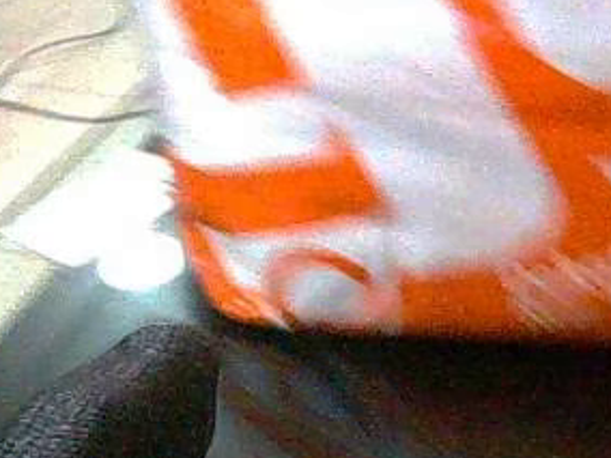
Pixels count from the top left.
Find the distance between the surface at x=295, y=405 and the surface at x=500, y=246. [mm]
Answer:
117 mm
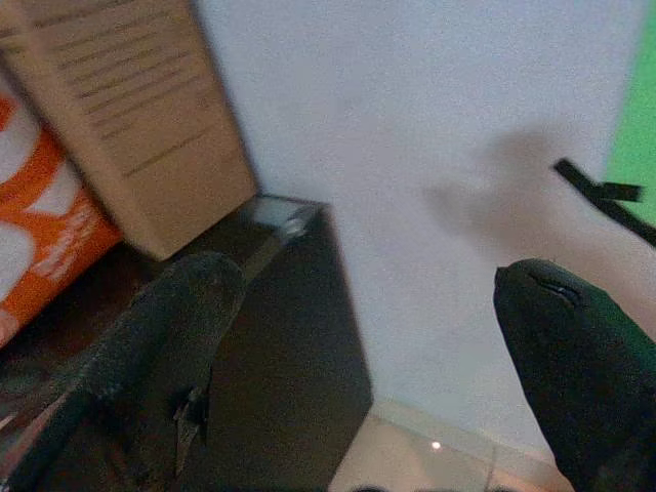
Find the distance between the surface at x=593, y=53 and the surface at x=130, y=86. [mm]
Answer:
429 mm
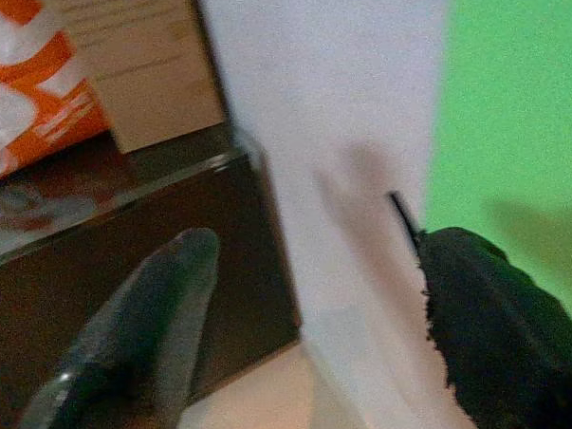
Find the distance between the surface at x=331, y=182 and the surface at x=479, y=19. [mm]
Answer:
252 mm
